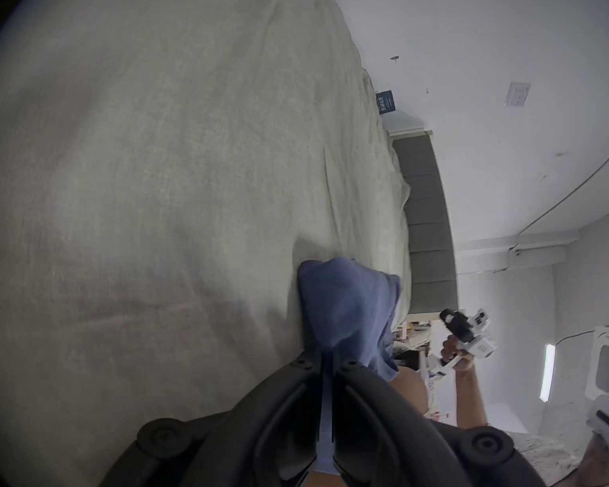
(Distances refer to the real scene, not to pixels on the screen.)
### I want to know how far the spot at [361, 111] is from the spot at [225, 96]. Reply in plain English.
I'd say 428 millimeters.

### Need depth of the spot at [225, 96] from the camera. Reply in plain English.
About 86 millimeters.

### Any idea how far the spot at [473, 378] is from the spot at [201, 350]? Reply in plain English.
Somewhere around 753 millimeters.

### How far does the camera sit from the spot at [294, 178]? Reply in plain English.
It's 144 millimeters away.

### Range to the spot at [201, 350]? Reply in plain English.
It's about 69 millimeters away.

